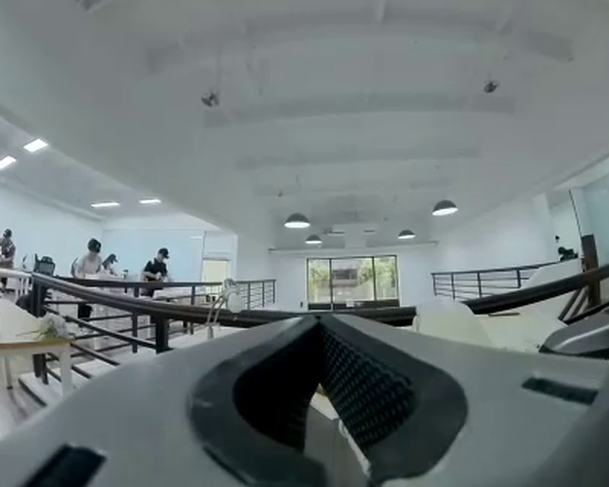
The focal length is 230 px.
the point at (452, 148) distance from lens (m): 3.91
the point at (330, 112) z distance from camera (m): 3.18
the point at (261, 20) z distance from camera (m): 1.69
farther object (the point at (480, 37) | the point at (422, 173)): point at (422, 173)
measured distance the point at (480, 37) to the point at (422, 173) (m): 3.31
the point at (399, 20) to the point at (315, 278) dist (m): 6.85
